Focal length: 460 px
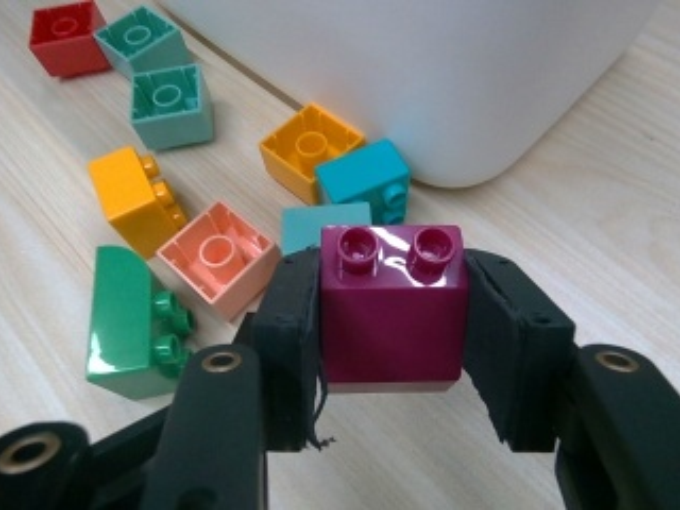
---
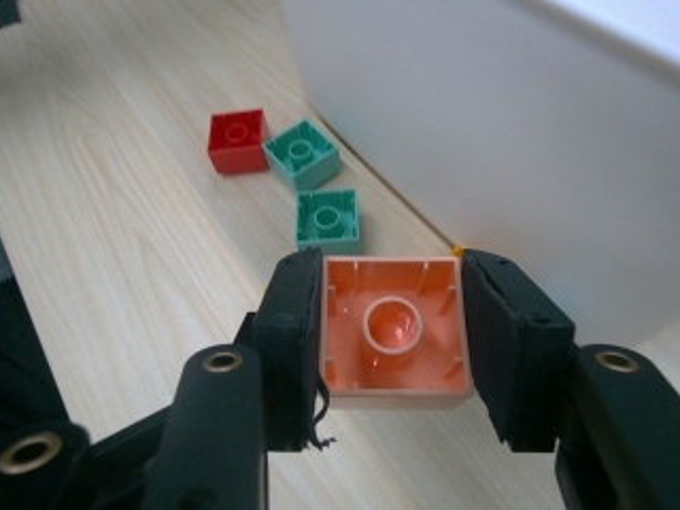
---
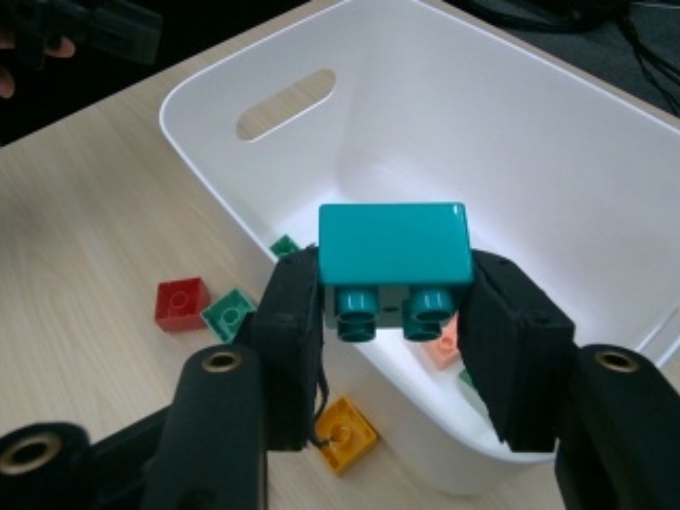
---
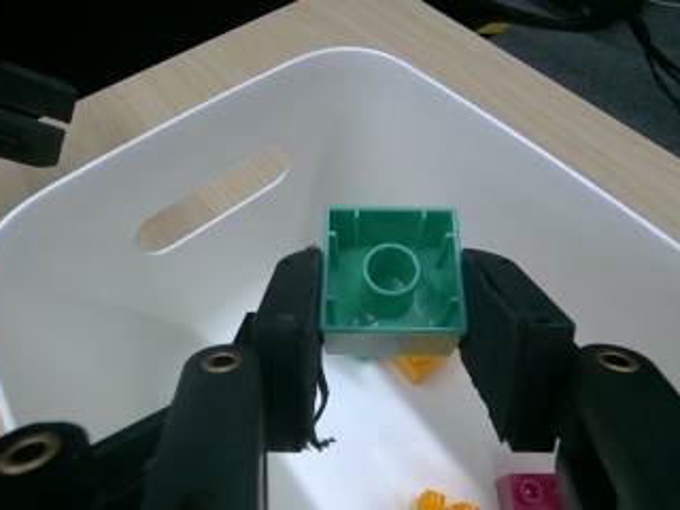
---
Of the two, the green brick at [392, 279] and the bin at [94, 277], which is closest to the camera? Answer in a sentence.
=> I'd say the green brick.
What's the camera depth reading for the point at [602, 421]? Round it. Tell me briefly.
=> Depth: 2 in.
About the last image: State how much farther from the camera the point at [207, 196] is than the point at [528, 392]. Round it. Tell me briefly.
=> Roughly 11 in farther from the camera.
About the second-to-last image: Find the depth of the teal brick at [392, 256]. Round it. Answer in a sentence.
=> The teal brick at [392, 256] sits about 4 in away.
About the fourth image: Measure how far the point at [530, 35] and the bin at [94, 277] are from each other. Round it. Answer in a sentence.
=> I get 64 in.
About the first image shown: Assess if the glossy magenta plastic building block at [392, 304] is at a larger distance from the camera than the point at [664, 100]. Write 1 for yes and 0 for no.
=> 0
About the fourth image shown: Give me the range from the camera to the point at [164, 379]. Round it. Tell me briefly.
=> About 10 in.
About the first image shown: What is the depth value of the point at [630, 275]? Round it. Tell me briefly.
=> Somewhere near 7 in.
